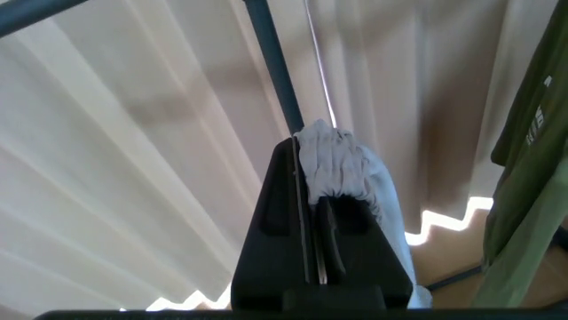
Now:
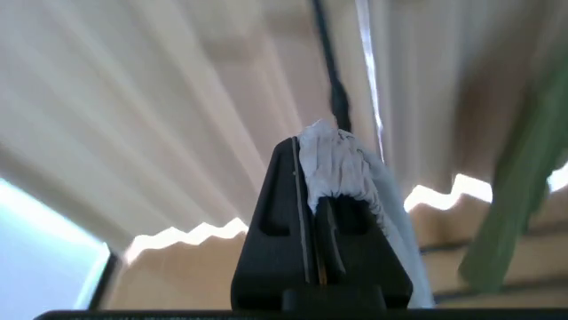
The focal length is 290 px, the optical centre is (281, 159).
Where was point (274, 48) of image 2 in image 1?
[220, 104]
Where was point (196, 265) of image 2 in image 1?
out of view
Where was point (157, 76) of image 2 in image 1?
[73, 151]
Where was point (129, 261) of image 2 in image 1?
out of view
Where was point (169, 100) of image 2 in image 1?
[93, 175]
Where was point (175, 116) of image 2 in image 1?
[104, 192]
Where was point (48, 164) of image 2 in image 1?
out of view
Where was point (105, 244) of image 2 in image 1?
out of view
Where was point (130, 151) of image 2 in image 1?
[48, 240]
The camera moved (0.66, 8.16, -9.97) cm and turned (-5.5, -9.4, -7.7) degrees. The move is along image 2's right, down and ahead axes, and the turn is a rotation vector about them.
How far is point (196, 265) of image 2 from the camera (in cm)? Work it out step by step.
In image 1: out of view, so can't triangulate
Depth by eye ≈ 129.8 cm
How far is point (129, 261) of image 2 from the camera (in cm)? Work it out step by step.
In image 1: out of view, so can't triangulate
Depth by eye ≈ 144.0 cm
